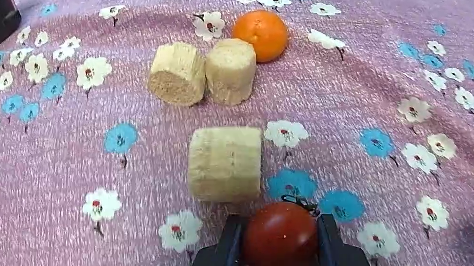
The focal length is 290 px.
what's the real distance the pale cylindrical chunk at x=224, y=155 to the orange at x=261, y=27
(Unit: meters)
0.089m
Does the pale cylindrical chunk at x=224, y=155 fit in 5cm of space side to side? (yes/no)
yes
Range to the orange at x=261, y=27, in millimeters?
162mm
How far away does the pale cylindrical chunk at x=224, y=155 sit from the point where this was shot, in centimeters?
11.4cm
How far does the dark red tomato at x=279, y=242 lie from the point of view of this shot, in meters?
0.100m
